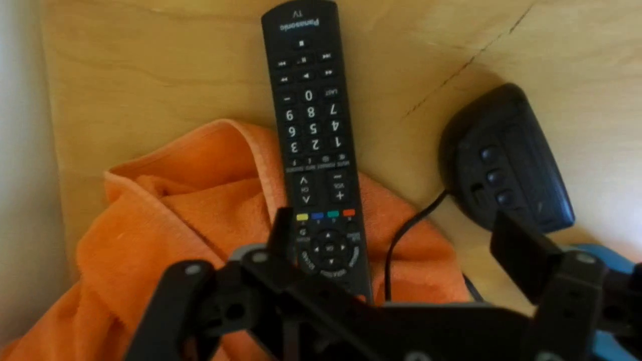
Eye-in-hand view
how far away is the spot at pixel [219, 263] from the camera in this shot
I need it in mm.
256
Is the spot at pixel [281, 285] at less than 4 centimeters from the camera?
Nope
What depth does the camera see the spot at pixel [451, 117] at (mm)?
258
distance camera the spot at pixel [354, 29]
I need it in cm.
24.8
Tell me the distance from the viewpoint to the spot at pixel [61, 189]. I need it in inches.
12.6
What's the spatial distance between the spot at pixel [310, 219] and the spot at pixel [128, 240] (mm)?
120
